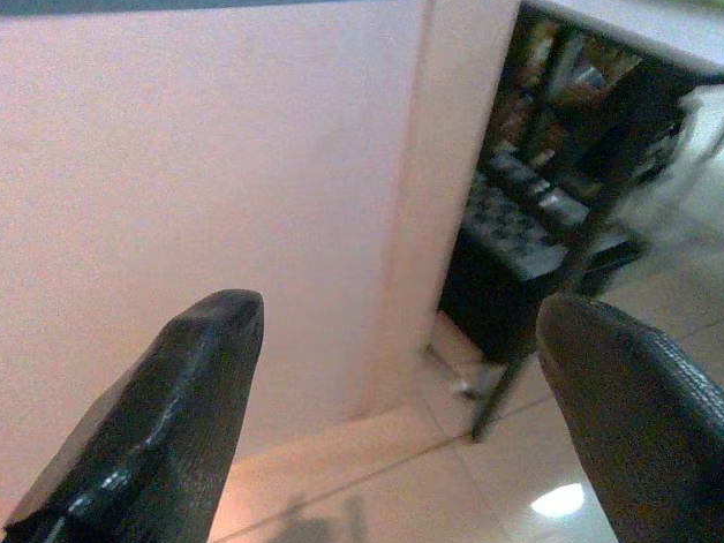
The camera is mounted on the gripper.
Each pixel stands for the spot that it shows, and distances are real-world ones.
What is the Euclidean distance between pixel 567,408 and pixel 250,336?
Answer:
6.3 centimetres.
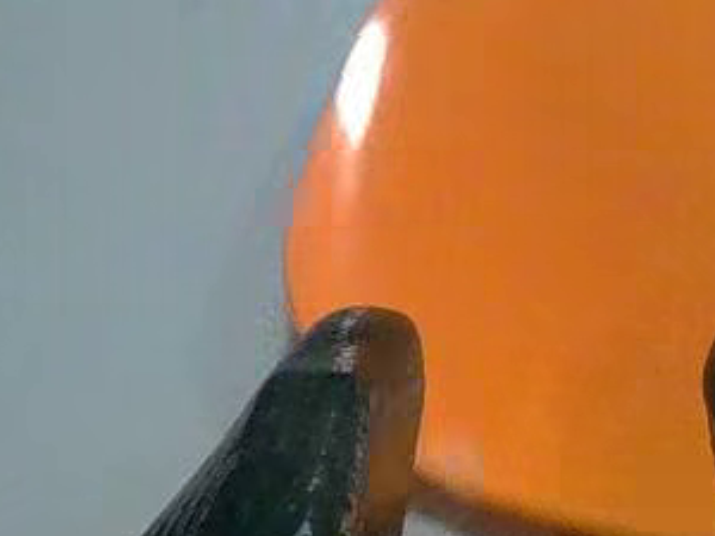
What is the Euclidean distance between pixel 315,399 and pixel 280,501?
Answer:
1.1 centimetres.
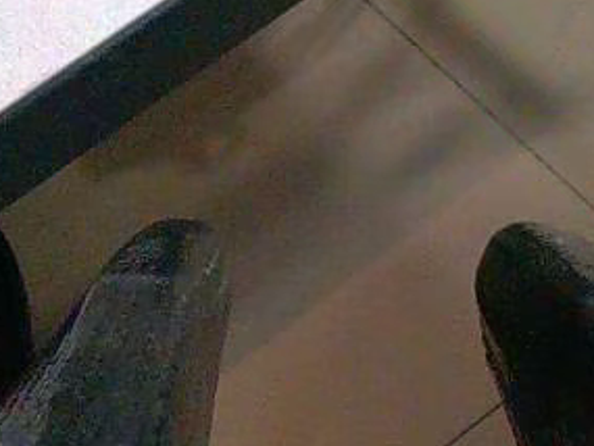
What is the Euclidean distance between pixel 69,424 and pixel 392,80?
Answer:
88.3 centimetres.
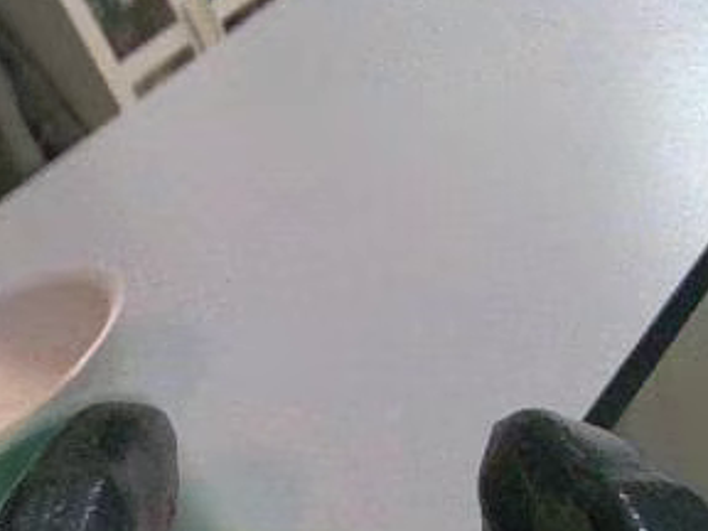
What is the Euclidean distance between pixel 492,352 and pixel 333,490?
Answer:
8.2 centimetres.
